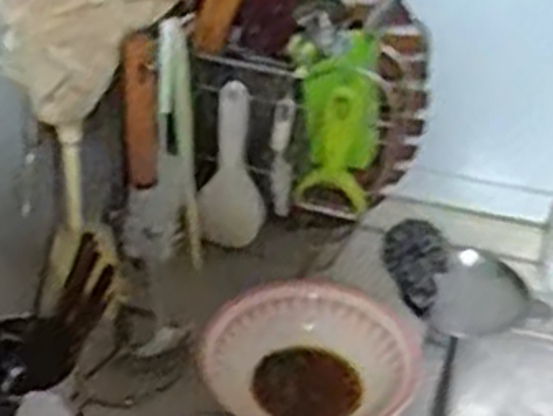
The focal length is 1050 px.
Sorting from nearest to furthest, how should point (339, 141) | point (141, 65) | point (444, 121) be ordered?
point (141, 65) → point (339, 141) → point (444, 121)

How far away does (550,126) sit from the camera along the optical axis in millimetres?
1165

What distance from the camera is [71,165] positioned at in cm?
89.8

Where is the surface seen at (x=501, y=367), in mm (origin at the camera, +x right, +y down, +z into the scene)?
(250, 179, 1193)

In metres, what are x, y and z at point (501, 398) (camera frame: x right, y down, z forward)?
(0.255, 0.218, 1.212)

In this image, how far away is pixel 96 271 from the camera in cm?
85.0

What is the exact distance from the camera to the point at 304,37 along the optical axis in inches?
39.01

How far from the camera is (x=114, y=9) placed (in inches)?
32.82

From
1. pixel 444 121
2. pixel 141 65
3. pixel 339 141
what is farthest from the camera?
pixel 444 121

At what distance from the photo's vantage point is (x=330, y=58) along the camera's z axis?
1.000m

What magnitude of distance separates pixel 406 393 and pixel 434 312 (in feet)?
0.642

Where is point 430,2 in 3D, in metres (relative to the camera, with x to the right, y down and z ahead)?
(0.160, -0.215, 1.157)

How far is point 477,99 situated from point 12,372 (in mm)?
590

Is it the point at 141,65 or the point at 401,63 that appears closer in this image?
the point at 141,65

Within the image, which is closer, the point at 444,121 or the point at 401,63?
the point at 401,63

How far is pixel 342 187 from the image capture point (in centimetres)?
105.2

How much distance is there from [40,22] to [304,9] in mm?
238

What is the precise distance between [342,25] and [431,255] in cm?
30.2

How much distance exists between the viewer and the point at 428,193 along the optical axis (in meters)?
1.251

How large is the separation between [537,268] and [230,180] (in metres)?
0.394

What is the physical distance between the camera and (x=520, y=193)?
4.012ft

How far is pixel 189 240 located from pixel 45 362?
181 millimetres

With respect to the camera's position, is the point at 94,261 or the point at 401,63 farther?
the point at 401,63
